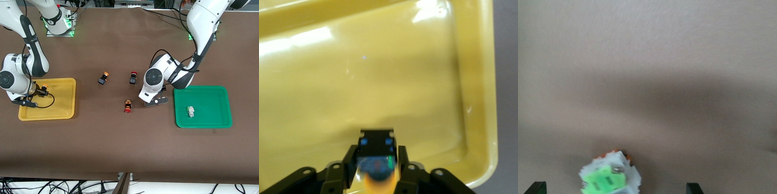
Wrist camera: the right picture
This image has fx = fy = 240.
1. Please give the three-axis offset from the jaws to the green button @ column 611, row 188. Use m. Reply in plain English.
Go 0.005 m left, 0.011 m down and 0.022 m forward.
